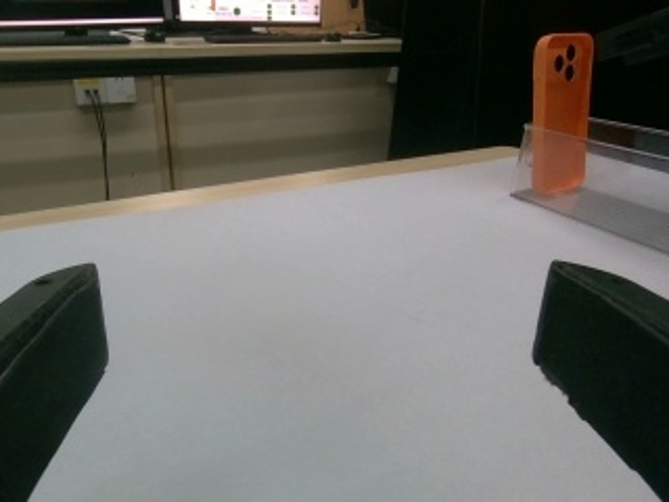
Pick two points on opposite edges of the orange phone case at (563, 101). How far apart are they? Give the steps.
Physical span ≈ 15.1 cm
Edge pixels: (563, 34), (563, 191)
Span in the image = 191 − 34 = 157 px
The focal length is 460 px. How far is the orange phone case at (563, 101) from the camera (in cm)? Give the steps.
Depth = focal length × physical span / span in the image = 460 × 15.1 / 157 = 44.2 cm
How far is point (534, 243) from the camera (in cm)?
37.6
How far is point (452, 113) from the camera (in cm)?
149.2
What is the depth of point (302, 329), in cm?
27.2
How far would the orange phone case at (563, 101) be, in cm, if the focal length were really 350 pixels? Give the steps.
Depth = focal length × physical span / span in the image = 350 × 15.1 / 157 = 33.7 cm
